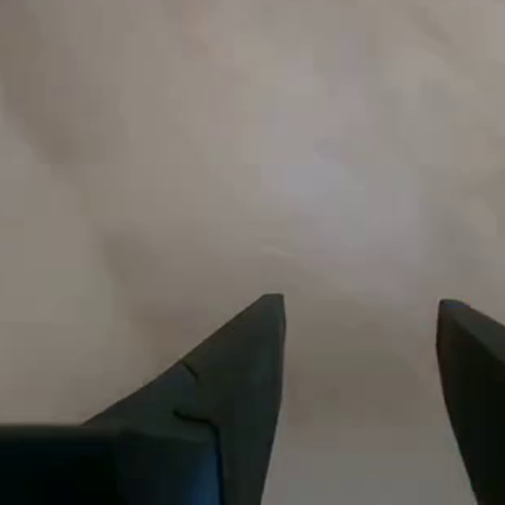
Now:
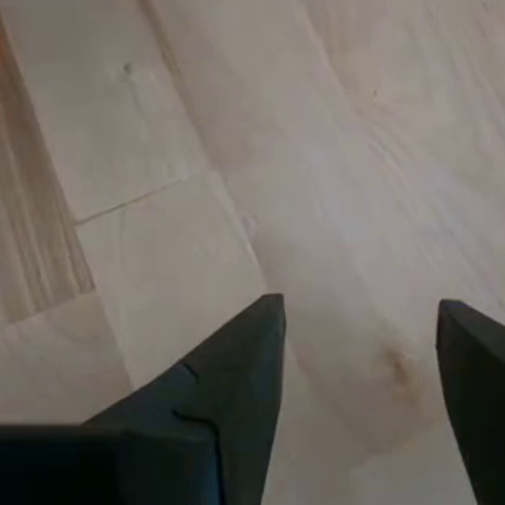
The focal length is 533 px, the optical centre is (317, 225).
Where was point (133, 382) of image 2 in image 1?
out of view
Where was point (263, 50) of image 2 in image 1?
[93, 17]
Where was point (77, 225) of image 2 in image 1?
out of view
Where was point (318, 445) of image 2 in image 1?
hidden
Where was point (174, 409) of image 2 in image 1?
on the gripper
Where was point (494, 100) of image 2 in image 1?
[360, 59]
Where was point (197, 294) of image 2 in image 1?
[41, 305]
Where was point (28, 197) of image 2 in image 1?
out of view
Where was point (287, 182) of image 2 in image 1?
[133, 170]
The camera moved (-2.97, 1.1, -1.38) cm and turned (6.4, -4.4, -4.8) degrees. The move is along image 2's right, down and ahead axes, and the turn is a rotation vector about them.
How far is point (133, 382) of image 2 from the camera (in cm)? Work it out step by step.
In image 1: out of view, so can't triangulate
Depth by eye: about 15.2 cm
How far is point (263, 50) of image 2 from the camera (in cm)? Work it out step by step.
In image 1: (93, 17)
Lens distortion: small
With the camera's turn undone = (93, 17) rotated by (-6.4, 4.4, 4.8) degrees = (161, 73)
Shift in x = 161 - 263 = -102 px
Pixels from centre = 161 - 317 = -156 px
Depth = (focal length * move right - pixels from centre * move ahead) / shift = (533 * (-2.97) - (-156) * (-1.38)) / (-102) = (-1583.01 - 215.28) / (-102) = -1798.29 / (-102) = 17.6 cm
